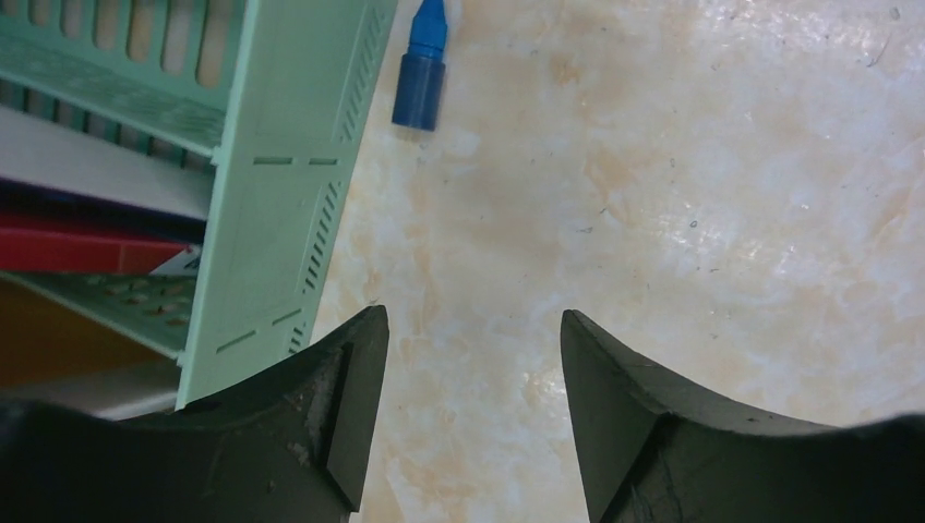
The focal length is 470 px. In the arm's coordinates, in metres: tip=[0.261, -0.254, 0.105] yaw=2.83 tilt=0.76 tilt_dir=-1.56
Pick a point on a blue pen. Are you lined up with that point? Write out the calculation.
Blue pen: at (422, 71)
Where the gripper would land if lowered straight down: (521, 275)
Offset right in the image: about -0.041 m
Offset up in the image: about 0.093 m
Image right, in the arm's axes = (cos(yaw), sin(yaw)) = (cos(2.83), sin(2.83)) = (-0.952, 0.307)
Image up, in the arm's axes = (-sin(yaw), cos(yaw)) = (-0.307, -0.952)
Move = offset right * image right + offset up * image up = -0.041 * (-0.952, 0.307) + 0.093 * (-0.307, -0.952) = (0.010, -0.101) m
Goal = tip + move = (0.261, -0.254) + (0.010, -0.101) = (0.271, -0.355) m
Distance to move = sqrt(0.010^2 + (-0.101)^2) = 0.101 m
Lined up (within 0.02 m)? 0.101 >= 0.02, so no
